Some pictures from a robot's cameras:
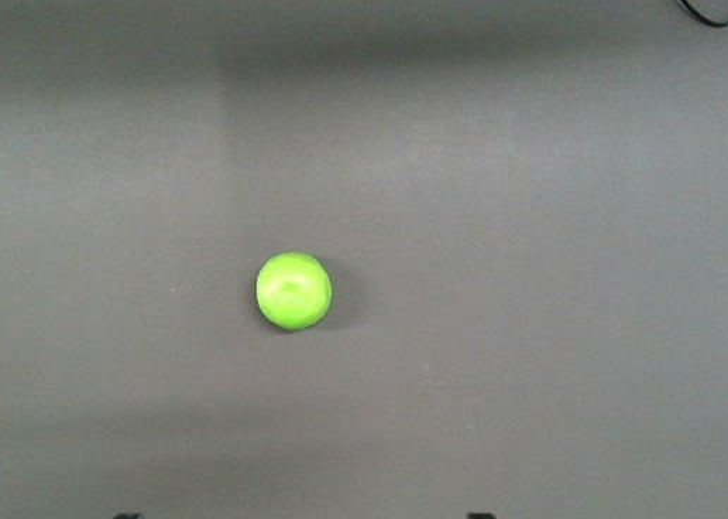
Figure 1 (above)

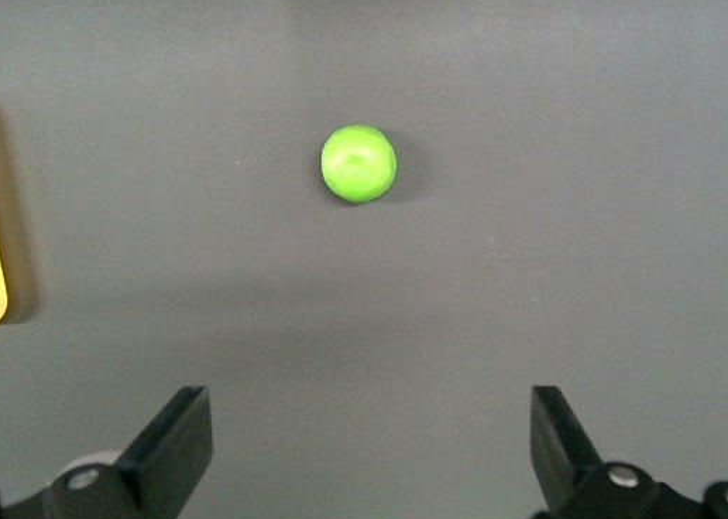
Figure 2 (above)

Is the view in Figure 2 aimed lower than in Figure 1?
Yes.
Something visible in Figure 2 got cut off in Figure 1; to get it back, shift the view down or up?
Down.
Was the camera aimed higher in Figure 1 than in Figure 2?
Yes.
